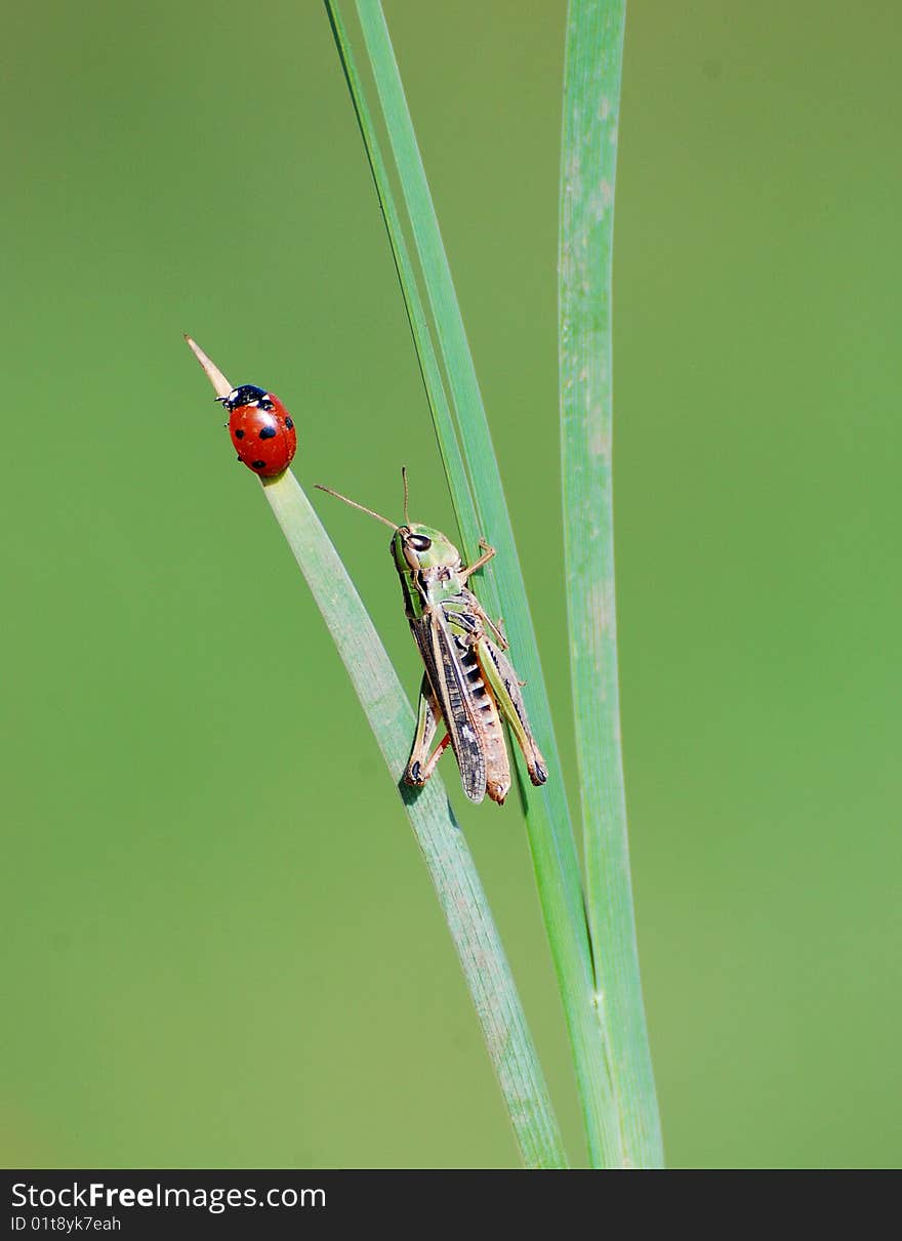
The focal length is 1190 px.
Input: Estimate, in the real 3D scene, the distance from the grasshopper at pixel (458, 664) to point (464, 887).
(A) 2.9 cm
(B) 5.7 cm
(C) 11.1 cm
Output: (A) 2.9 cm
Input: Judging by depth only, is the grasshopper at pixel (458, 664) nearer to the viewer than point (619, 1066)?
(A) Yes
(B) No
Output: (B) No
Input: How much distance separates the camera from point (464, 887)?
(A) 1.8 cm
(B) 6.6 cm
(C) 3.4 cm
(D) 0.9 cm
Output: (B) 6.6 cm
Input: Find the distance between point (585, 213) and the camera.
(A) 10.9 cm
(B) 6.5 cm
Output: (B) 6.5 cm
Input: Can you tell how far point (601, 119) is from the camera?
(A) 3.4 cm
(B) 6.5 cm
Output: (B) 6.5 cm
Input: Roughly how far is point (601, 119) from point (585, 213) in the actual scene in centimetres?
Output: 0.5 cm
